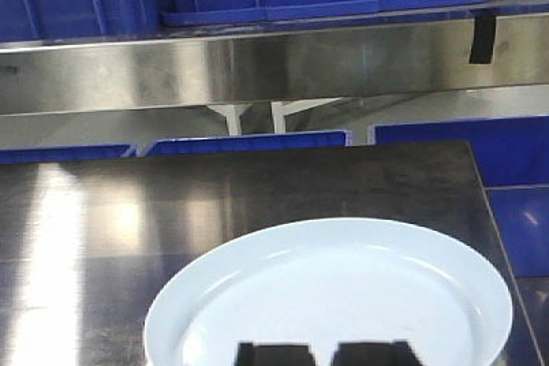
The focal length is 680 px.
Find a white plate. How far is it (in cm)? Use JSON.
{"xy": [327, 283], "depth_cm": 39.4}
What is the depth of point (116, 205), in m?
0.525
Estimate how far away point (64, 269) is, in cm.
44.1
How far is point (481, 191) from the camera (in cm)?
49.7
